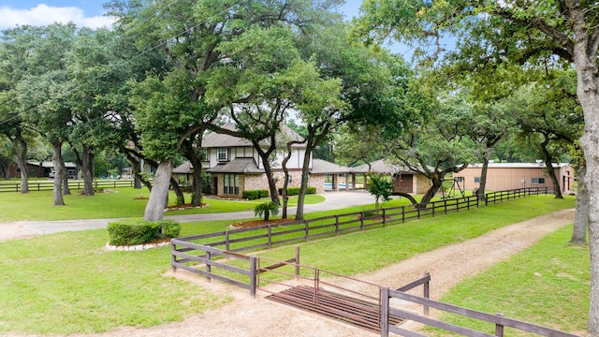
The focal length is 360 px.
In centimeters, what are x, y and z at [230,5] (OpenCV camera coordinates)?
(-256, -609, 1341)

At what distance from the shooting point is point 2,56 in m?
24.0

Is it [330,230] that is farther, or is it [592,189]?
[330,230]

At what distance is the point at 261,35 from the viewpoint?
482 inches

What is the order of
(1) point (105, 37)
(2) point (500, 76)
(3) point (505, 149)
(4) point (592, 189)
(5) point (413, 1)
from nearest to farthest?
(4) point (592, 189), (5) point (413, 1), (2) point (500, 76), (1) point (105, 37), (3) point (505, 149)

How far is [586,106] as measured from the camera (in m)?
6.38

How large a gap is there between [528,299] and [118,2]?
1880cm

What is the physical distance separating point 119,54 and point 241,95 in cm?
815

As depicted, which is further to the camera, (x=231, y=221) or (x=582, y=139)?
(x=231, y=221)

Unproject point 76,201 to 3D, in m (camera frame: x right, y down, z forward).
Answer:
(-17.24, 2.57, 27.77)

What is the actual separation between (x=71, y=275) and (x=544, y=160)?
38802mm

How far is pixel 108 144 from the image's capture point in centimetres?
1902

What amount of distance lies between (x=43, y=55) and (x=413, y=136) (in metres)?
23.8

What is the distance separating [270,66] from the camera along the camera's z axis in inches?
543

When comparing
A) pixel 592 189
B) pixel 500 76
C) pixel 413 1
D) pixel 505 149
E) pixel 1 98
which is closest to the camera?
pixel 592 189

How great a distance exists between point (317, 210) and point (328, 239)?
10.9 metres

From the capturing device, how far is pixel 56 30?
23.2m

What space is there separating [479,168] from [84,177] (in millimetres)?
42819

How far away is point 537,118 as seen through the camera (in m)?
24.6

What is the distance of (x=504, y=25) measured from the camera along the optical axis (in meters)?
9.30

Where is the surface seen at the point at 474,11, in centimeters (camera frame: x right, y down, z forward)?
(360, -323, 741)

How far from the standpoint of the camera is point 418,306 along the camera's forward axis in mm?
7785

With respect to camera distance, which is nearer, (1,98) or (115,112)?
(115,112)
